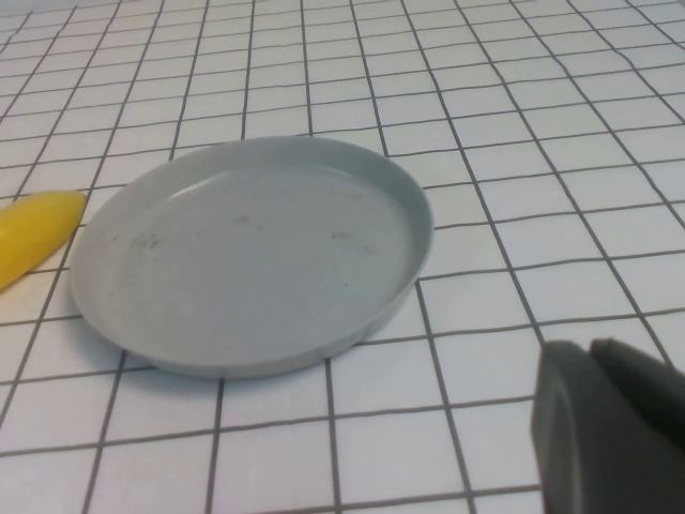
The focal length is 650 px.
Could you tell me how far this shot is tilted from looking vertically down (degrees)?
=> 49
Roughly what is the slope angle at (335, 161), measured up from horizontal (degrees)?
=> 51
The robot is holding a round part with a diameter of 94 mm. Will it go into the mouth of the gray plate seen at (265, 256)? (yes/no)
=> Yes
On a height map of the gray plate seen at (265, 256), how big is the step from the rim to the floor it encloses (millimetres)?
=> 15
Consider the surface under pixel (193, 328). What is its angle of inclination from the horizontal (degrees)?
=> 1
